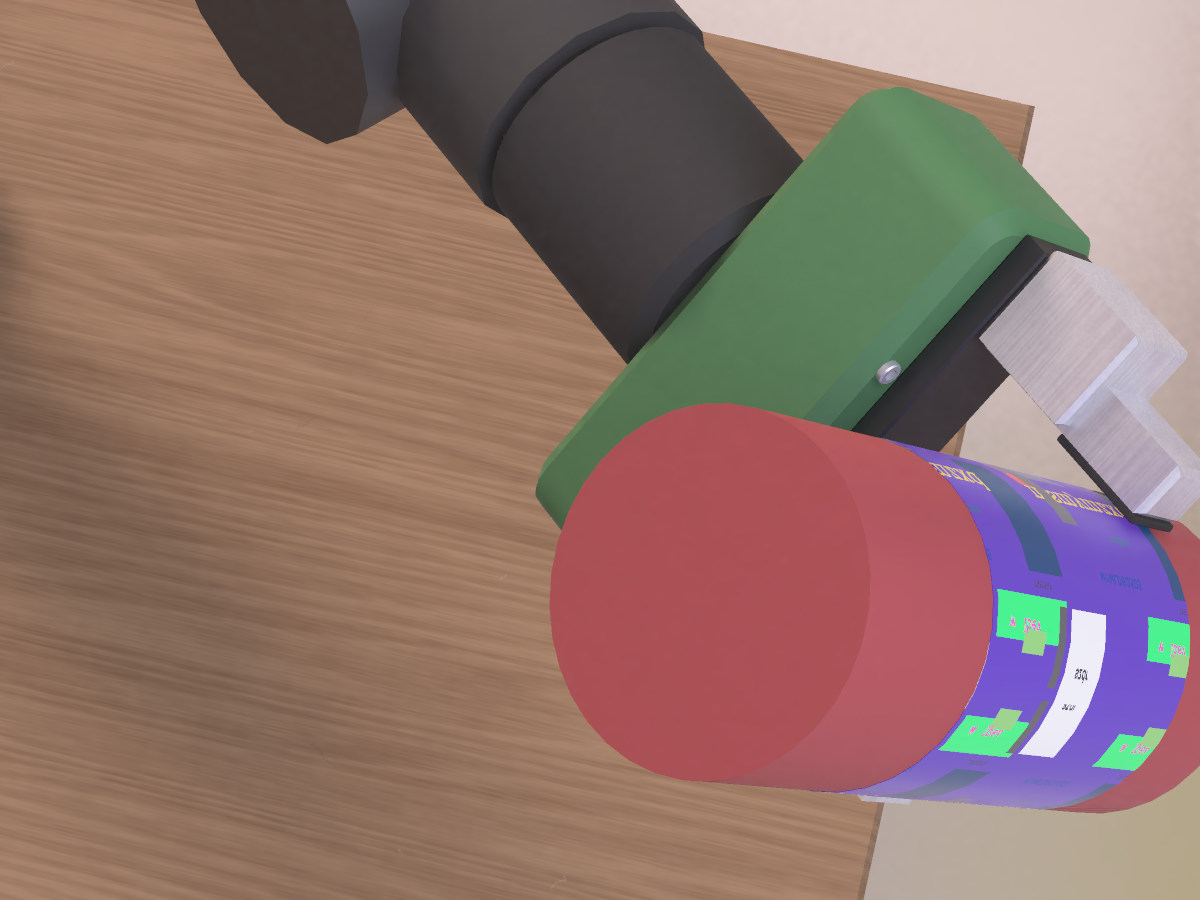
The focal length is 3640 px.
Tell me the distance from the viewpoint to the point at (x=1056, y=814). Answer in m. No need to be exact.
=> 1.9 m
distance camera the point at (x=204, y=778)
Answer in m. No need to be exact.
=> 1.1 m
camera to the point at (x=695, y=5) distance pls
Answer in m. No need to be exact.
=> 2.3 m
